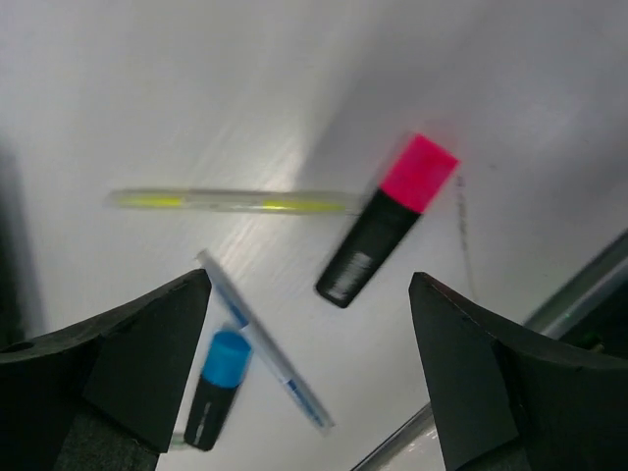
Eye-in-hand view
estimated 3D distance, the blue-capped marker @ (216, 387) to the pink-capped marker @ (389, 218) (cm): 16.0
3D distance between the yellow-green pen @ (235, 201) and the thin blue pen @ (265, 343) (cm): 9.6
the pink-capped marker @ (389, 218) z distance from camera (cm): 19.8
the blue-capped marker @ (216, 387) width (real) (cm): 2.6
